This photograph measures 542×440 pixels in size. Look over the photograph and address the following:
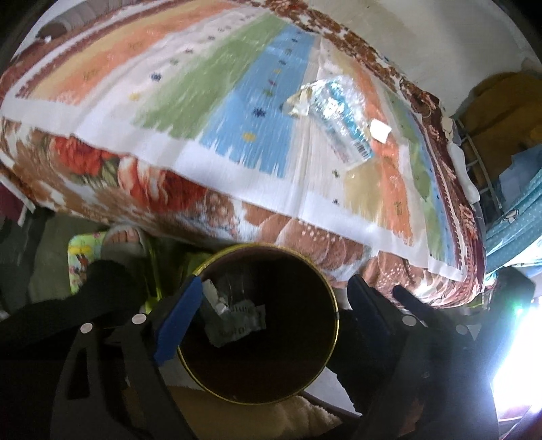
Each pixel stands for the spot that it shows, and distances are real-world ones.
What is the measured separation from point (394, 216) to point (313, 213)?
213 mm

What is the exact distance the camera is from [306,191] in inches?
10.73

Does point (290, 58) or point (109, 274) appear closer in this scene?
point (109, 274)

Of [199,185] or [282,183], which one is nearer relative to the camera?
[199,185]

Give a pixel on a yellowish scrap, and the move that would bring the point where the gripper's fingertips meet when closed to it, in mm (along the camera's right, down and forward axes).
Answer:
(298, 101), offset (39, -233, 164)

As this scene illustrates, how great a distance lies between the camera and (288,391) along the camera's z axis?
23.9 centimetres

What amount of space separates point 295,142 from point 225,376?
0.381 m

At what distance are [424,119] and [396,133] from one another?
606mm

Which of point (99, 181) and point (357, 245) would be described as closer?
point (99, 181)

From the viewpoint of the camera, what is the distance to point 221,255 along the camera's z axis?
0.257m

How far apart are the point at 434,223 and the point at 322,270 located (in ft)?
1.270

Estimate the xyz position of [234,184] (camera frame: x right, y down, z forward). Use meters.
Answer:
(-0.046, -0.046, 0.236)

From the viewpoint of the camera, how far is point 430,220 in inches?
17.49

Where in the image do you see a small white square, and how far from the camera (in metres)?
[379,130], 0.426 metres

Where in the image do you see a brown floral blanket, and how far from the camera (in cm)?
(142, 179), 20.4 cm

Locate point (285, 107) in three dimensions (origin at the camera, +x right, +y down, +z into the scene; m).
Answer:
(0.018, -0.190, 0.302)

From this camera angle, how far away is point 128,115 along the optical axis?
196 millimetres

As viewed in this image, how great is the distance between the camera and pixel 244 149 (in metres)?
0.257

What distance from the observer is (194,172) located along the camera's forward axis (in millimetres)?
216

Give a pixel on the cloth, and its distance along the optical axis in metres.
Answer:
(216, 101), 0.263 metres

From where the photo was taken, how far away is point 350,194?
1.027 ft
